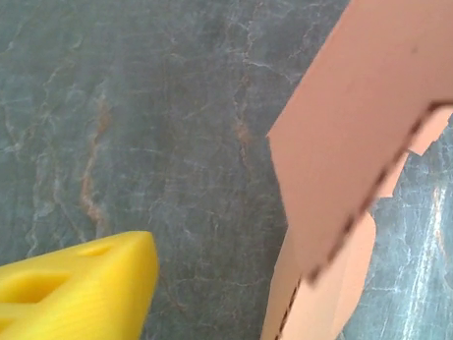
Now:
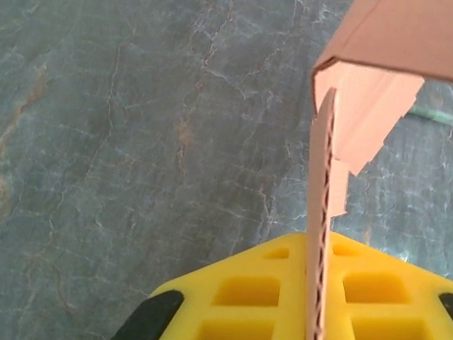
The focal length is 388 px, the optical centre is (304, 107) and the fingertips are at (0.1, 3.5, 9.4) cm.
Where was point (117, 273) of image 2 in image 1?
[212, 271]
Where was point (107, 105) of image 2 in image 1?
[166, 120]
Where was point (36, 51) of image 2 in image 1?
[93, 83]
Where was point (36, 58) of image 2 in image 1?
[94, 90]
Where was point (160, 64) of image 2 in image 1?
[204, 68]
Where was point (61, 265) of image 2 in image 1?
[165, 273]
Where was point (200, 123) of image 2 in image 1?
[254, 117]
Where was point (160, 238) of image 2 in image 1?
[242, 233]
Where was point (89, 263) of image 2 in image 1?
[187, 267]
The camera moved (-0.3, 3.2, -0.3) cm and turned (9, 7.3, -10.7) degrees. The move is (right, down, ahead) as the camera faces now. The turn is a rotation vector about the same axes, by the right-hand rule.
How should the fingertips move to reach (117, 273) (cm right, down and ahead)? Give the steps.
Match in image 1: (212, 271)
Lens distortion: small
Without the rotation = (212, 271) rotated by (-9, -7.3, 10.7) degrees = (108, 330)
Disparity in y = 330 - 273 = 57 px
Pixels from centre = 330 - 107 = 223 px
Depth = (focal length * move down - pixels from centre * move ahead) / disparity = (388 * 3.2 - 223 * (-0.3)) / 57 = (1241.6 - (-66.9)) / 57 = 1308.5 / 57 = 23.0 cm
Right of the camera ≈ -11.2 cm
Down from the camera ≈ 10.0 cm
Offset = (right, down, depth) - fingertips = (-11.2, 10.0, 23.0) - (0.1, 3.5, 9.4) = (-11.3, 6.5, 13.6) cm
Would closing now pinch that exact spot? no
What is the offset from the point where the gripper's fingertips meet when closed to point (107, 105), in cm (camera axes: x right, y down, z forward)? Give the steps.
Match in image 1: (166, 120)
Lens distortion: small
Without the rotation = (166, 120) rotated by (-9, -7.3, 10.7) degrees = (99, 151)
Disparity in y = 151 - 105 = 46 px
Pixels from centre = 151 - 107 = 44 px
Depth = (focal length * move down - pixels from centre * move ahead) / disparity = (388 * 3.2 - 44 * (-0.3)) / 46 = (1241.6 - (-13.2)) / 46 = 1254.8 / 46 = 27.3 cm
Right of the camera = (x - centre x) * depth / focal length = (107 - 304) * 27.3 / 388 = -13.9 cm
Down from the camera = (y - centre y) * depth / focal length = (105 - 107) * 27.3 / 388 = -0.1 cm
Offset = (right, down, depth) - fingertips = (-13.9, -0.1, 27.3) - (0.1, 3.5, 9.4) = (-14.0, -3.6, 17.9) cm
Would closing now pinch that exact spot? no
